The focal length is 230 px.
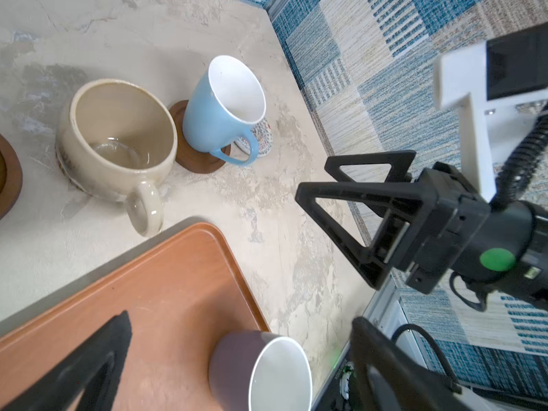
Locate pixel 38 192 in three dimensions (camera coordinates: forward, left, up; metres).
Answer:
(0.193, 0.232, 0.012)

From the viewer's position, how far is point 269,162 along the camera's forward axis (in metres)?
0.442

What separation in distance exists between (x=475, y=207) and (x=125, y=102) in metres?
0.276

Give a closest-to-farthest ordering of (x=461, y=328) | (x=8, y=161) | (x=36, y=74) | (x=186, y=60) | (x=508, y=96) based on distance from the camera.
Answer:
(x=508, y=96), (x=8, y=161), (x=36, y=74), (x=186, y=60), (x=461, y=328)

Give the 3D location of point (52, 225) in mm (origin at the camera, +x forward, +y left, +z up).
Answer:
(196, 217, -19)

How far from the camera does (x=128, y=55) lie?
29.1 cm

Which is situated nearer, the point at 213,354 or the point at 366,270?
the point at 366,270

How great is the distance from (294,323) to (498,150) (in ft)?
1.060

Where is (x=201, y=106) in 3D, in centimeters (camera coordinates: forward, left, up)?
(25.5, 8.6, 10.9)

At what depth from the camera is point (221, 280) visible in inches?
12.13

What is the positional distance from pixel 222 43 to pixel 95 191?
384 millimetres

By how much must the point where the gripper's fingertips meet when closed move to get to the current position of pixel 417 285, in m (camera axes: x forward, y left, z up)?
(0.074, -0.107, 0.000)

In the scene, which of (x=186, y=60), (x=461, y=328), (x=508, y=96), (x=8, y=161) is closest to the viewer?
(x=508, y=96)

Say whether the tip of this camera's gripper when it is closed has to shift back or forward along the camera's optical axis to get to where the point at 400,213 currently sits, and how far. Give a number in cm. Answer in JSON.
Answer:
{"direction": "forward", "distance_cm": 4.7}

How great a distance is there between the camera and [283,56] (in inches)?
22.69

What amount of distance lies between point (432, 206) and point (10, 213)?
0.324m

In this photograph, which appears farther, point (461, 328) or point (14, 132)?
point (461, 328)

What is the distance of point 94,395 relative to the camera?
2.83 inches

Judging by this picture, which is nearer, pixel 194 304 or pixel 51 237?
pixel 51 237

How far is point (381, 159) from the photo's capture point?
0.243m

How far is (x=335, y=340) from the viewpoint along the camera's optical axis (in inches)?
17.62

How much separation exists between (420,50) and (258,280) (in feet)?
1.680

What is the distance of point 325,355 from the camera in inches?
16.58

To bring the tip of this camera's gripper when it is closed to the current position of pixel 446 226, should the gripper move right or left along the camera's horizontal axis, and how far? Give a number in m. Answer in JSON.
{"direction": "right", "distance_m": 0.105}

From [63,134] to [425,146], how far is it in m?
0.609

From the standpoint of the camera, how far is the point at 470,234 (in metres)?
0.147

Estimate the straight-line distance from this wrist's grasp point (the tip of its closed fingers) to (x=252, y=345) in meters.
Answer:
0.173
